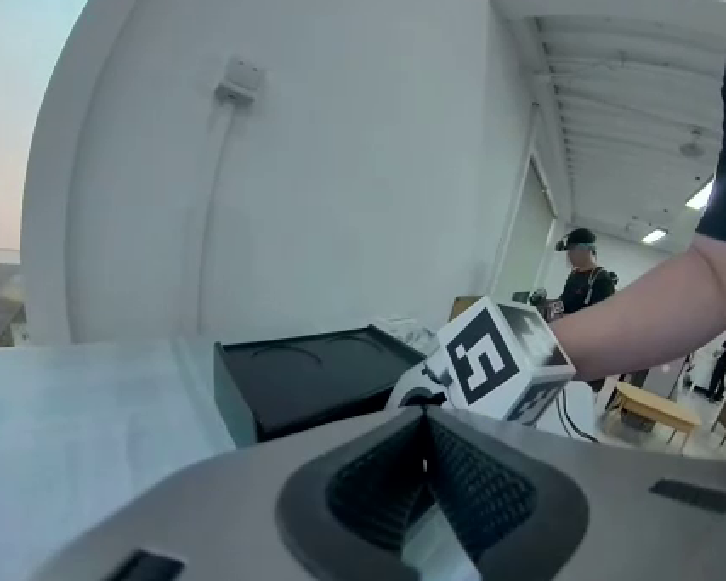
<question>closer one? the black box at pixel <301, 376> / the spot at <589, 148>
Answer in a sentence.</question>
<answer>Out of the black box at pixel <301, 376> and the spot at <589, 148>, closest to the camera is the black box at pixel <301, 376>.</answer>
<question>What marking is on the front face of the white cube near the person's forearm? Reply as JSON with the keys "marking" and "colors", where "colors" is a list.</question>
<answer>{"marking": "square fiducial-style marker", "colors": ["black", "white"]}</answer>
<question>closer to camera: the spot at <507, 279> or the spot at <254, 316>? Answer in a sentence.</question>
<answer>Between the spot at <254, 316> and the spot at <507, 279>, the nearer to the camera turns out to be the spot at <254, 316>.</answer>
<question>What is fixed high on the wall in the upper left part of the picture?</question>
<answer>It is a small white box-like fitting, with a pale strip running down the wall below it.</answer>
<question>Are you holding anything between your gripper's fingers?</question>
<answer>No, I can't see any object held between my gripper's fingers.</answer>
